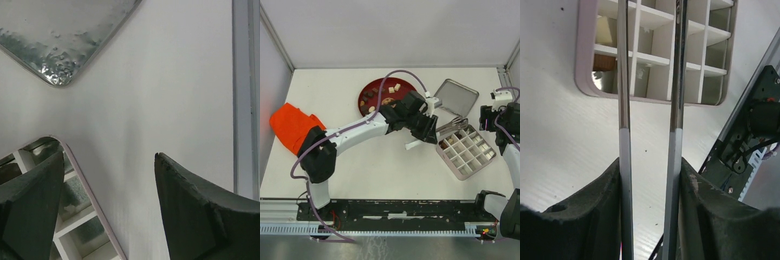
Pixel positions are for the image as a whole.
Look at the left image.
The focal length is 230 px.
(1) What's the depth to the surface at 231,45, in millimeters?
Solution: 328
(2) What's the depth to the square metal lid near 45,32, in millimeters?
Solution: 286
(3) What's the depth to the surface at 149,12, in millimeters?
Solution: 315
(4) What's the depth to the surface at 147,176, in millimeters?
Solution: 284
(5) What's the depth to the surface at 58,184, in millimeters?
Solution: 128
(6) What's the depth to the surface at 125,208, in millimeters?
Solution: 274
